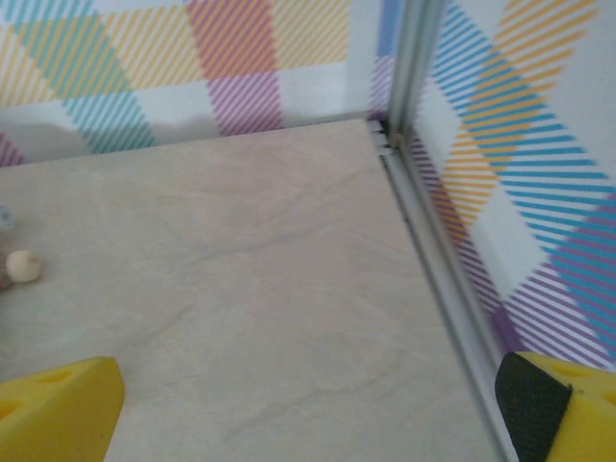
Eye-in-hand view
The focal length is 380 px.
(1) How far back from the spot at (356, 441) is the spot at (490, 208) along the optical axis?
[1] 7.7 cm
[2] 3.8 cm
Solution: 1
